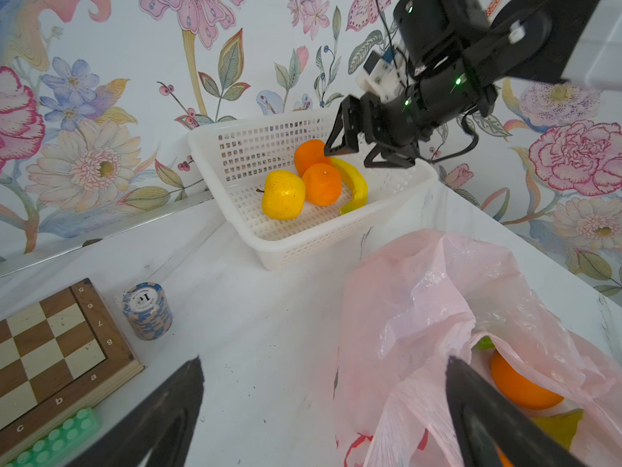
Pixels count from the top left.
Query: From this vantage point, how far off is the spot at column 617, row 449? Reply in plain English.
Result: The range from the camera to the spot at column 617, row 449 is 21.8 cm.
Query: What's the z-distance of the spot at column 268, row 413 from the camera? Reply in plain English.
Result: In camera coordinates, the spot at column 268, row 413 has a depth of 28.1 cm.
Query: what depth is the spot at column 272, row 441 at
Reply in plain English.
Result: The z-distance from the camera to the spot at column 272, row 441 is 26.7 cm.
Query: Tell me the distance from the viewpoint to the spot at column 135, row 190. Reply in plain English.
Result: The estimated depth of the spot at column 135, row 190 from the camera is 43.2 cm.
